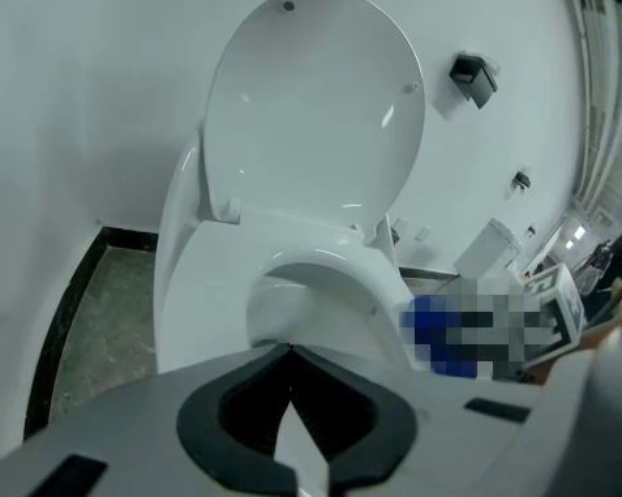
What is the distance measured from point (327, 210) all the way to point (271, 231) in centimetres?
12.4

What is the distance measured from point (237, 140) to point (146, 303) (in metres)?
0.557

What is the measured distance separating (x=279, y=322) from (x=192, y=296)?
261 millimetres

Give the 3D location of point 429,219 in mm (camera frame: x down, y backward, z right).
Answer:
(-152, -982, 636)

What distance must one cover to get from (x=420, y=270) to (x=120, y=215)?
1674mm

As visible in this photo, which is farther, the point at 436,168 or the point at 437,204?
the point at 437,204

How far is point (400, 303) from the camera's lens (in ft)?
1.011

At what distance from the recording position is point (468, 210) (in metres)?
1.042

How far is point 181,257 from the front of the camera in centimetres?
18.0

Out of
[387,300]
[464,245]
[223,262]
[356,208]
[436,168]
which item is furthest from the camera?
[464,245]

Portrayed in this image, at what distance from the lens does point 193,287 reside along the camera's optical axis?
167 mm

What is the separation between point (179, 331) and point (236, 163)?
8.73 inches

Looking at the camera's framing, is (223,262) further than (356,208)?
No

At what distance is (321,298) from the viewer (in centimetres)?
38.2

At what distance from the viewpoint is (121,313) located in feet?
1.323

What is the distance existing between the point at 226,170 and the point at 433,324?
0.355 m

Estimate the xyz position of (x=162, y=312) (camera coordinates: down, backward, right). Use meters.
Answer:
(0.056, -0.138, -0.128)

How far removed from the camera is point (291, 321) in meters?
0.397

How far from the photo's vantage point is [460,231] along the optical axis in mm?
1171

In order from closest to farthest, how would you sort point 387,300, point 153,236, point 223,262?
point 223,262 → point 387,300 → point 153,236

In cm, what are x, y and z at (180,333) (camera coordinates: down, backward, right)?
(7.1, -13.4, -10.6)

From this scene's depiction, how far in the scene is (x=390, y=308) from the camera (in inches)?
12.02

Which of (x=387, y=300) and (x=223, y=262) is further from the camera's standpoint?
(x=387, y=300)
